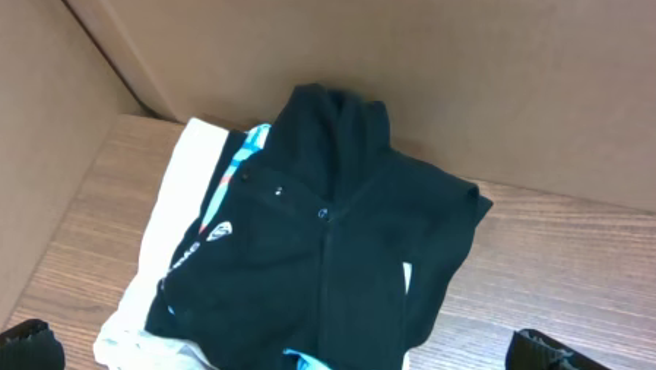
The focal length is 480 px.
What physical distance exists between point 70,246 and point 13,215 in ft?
0.27

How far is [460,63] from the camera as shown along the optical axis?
0.40 m

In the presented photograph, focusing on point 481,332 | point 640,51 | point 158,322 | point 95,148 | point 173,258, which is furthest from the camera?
point 95,148

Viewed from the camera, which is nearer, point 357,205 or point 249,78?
point 357,205

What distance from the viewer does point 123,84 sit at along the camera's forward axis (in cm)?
63.0

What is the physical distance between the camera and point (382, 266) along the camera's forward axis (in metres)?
0.37

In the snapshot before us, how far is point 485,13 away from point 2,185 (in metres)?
0.48

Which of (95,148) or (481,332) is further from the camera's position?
(95,148)

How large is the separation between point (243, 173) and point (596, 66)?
0.28 m

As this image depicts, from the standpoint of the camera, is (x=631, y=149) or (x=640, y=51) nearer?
(x=640, y=51)

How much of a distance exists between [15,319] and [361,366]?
1.334 feet

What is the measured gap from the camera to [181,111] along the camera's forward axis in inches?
23.48

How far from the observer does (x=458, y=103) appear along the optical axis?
0.45 m

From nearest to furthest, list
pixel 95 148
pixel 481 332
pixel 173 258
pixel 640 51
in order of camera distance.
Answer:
pixel 640 51 → pixel 173 258 → pixel 481 332 → pixel 95 148

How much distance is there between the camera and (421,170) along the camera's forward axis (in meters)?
0.40

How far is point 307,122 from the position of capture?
1.339ft

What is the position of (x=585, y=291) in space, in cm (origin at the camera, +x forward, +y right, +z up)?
(51.6, 26.4, -11.0)

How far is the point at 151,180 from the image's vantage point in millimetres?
588

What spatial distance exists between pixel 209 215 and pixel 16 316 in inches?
11.54

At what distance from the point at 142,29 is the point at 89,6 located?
6.4cm

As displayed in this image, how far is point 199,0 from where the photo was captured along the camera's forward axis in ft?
1.28

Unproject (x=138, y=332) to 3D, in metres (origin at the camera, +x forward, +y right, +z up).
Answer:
(0.431, -0.178, -0.139)

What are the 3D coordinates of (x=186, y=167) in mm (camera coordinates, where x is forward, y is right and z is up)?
(510, -156, 19)
